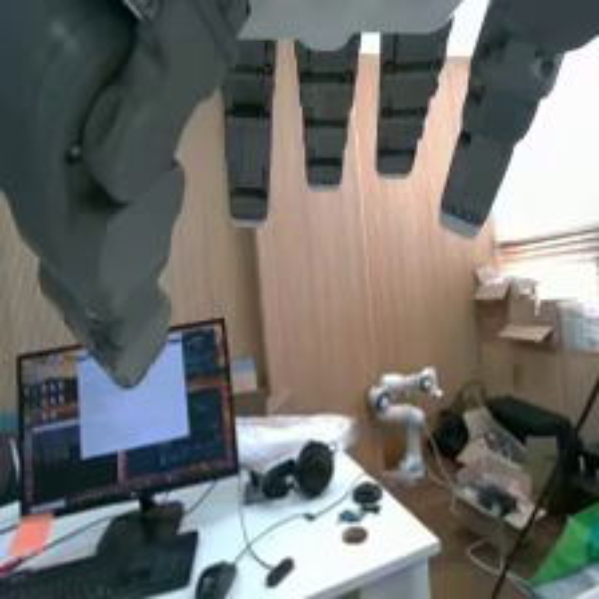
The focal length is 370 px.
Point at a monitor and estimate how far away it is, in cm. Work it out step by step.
Position in the image: (89, 442)
Endpoints: (22, 438), (230, 400)
Size in the image = sqrt((230 - 22)**2 + (438 - 400)**2) = 211 px
Physical size ~ 51.6 cm
Distance = focal length * physical size / size in the image = 370 * 51.6 / 211 = 90.5 cm
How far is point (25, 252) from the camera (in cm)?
229.7
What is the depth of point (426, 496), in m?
2.415
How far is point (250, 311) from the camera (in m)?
2.678
